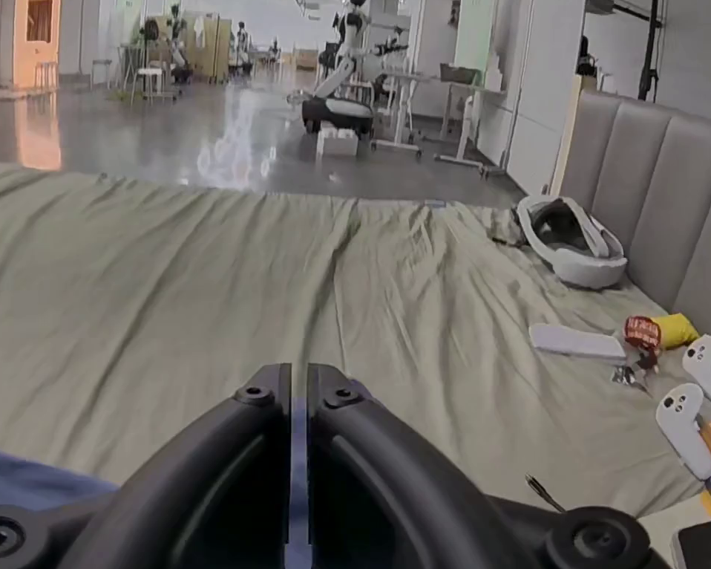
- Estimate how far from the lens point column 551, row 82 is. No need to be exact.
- 2.45 m
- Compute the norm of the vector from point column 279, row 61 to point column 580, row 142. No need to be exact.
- 6.07 m
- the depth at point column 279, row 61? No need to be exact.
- 5.83 m
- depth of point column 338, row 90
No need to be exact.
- 4.09 m
